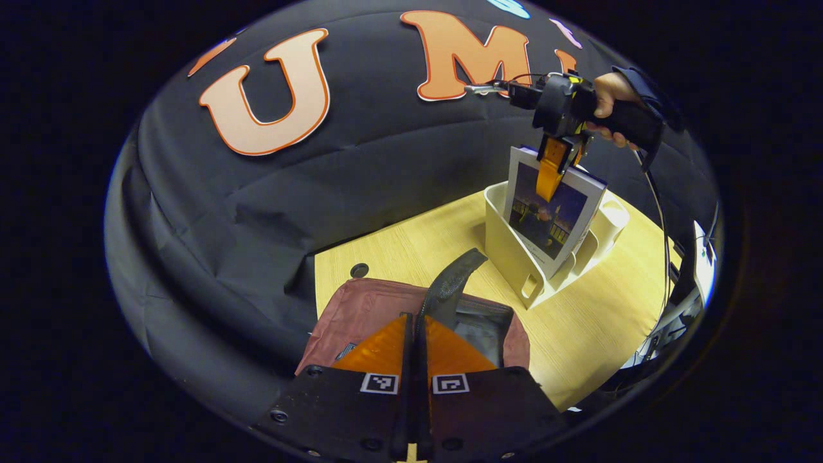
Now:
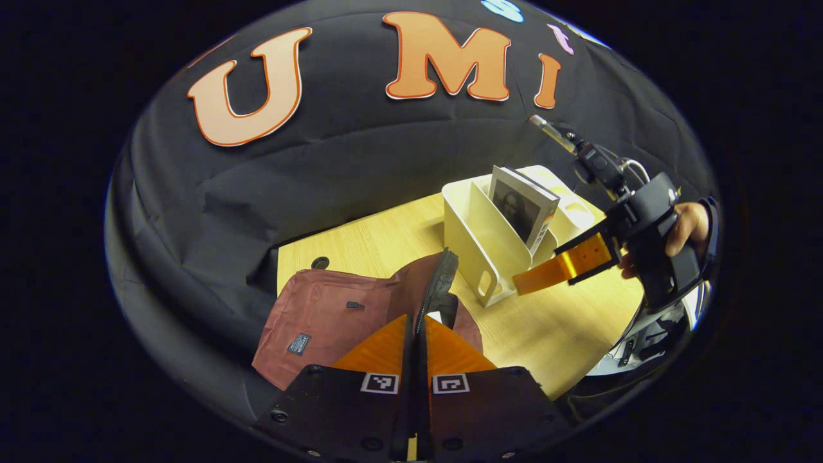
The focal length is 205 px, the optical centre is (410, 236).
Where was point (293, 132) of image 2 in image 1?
[324, 139]
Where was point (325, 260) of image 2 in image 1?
[364, 266]
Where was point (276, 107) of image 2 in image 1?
[303, 113]
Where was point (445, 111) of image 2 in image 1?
[477, 112]
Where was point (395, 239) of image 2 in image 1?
[436, 243]
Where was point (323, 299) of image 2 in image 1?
[375, 308]
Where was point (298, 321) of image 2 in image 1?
[348, 330]
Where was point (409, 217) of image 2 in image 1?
[446, 220]
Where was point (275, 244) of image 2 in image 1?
[310, 251]
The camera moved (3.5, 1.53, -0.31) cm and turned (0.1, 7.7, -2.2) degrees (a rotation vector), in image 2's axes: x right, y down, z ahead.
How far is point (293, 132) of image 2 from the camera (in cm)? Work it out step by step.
Same point in image 1: (324, 139)
Lens distortion: too large to triangulate
Depth: about 33.6 cm
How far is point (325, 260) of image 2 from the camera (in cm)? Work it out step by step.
Same point in image 1: (364, 266)
Lens distortion: small
Without the rotation = (364, 266) rotated by (-0.1, -7.7, 2.2) degrees = (333, 265)
Shift in x = 333 - 325 = 8 px, too small to triangulate
Depth: about 54.6 cm
